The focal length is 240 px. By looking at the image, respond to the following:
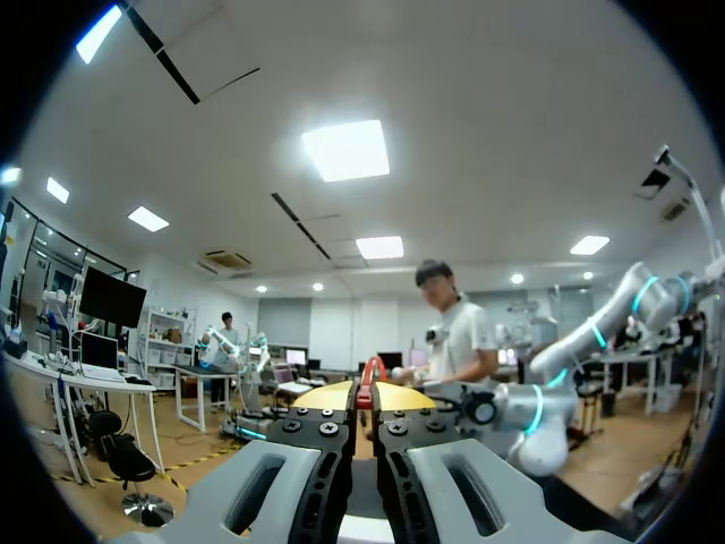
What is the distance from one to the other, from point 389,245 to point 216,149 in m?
2.47

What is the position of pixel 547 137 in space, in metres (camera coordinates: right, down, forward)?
(1.473, -1.173, 1.288)

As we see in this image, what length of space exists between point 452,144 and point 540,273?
3802 millimetres

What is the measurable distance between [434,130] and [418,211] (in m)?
1.11

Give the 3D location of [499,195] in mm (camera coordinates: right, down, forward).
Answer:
(1378, -895, 2151)

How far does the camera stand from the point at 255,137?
1.47m

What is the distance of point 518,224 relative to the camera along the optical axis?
8.682ft

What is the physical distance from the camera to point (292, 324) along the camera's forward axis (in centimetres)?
529.9

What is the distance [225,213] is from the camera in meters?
2.43

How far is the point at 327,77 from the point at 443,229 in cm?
227.0

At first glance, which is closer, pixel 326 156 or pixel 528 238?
pixel 326 156

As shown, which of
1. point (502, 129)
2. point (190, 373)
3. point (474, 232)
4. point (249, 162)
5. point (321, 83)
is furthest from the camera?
point (474, 232)

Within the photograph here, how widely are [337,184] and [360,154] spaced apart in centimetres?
49.6

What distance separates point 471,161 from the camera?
175.2 cm

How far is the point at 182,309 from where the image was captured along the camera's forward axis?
3722mm

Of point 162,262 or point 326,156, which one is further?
point 162,262

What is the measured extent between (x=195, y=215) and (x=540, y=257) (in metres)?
5.48

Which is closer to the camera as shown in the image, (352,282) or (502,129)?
(502,129)

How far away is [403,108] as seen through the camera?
1310 mm

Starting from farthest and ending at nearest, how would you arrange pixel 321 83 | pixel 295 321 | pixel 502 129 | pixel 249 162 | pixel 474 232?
pixel 295 321 > pixel 474 232 > pixel 249 162 > pixel 502 129 > pixel 321 83

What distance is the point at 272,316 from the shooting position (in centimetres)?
542.1

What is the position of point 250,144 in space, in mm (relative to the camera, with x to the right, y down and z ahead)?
(-940, -1091, 1535)

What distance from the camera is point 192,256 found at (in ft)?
11.49
